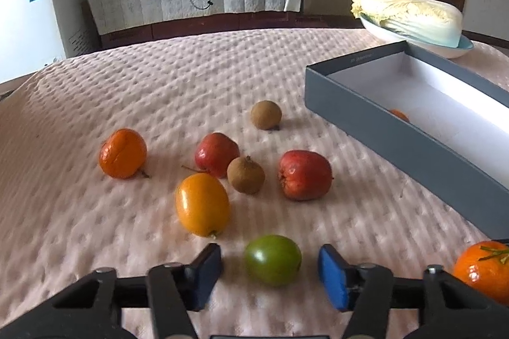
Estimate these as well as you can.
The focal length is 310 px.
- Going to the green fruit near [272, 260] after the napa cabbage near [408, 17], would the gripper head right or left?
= left
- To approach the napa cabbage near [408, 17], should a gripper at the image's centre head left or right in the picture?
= right
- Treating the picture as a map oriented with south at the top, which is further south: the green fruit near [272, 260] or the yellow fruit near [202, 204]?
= the yellow fruit
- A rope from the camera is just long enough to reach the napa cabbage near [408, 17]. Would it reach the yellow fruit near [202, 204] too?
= yes
